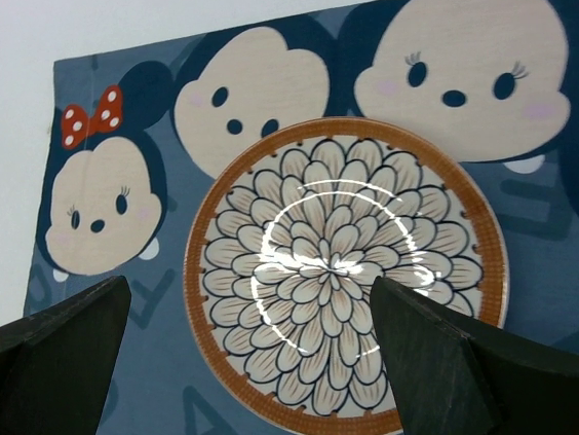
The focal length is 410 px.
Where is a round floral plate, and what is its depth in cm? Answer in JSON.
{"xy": [334, 204], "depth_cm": 28.9}
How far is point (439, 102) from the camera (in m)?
0.280
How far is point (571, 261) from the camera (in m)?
0.235
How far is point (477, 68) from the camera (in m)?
0.274
